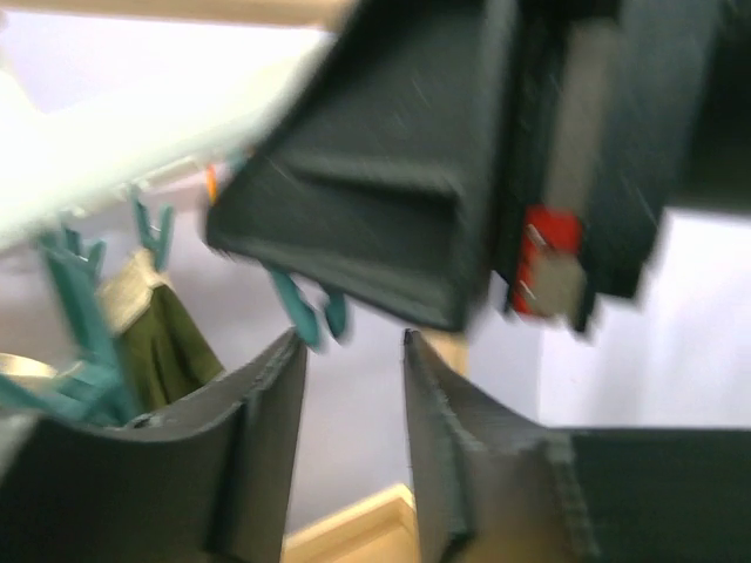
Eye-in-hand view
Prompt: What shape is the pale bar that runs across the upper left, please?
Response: Long and straight

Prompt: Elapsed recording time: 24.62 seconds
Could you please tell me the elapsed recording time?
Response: The elapsed recording time is 24.62 seconds.

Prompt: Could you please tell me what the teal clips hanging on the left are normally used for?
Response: Hanging or holding items

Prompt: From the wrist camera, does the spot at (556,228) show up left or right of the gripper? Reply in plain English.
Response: Easy: right.

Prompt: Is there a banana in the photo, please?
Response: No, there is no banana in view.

